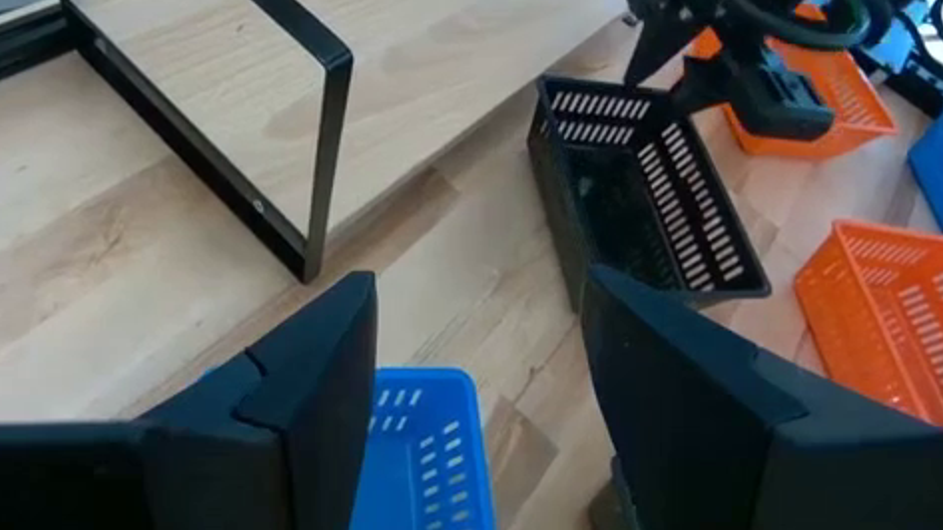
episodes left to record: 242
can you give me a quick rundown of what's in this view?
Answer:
a dark two-fingered gripper reaches in from the bottom over a light wood-look surface, with plastic baskets in blue, black and orange around it. a black frame stands on a wooden surface at the upper left. another dark mechanical piece, maybe a second gripper, hangs over the black basket at the upper right.
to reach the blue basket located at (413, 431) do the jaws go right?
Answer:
no
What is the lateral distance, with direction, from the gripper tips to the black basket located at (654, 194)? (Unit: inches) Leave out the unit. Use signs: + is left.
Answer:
-6.1
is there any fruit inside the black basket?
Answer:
no, there's no fruit in the black basket.
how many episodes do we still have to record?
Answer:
there are 242 episodes left to record.
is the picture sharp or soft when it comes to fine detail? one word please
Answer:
soft
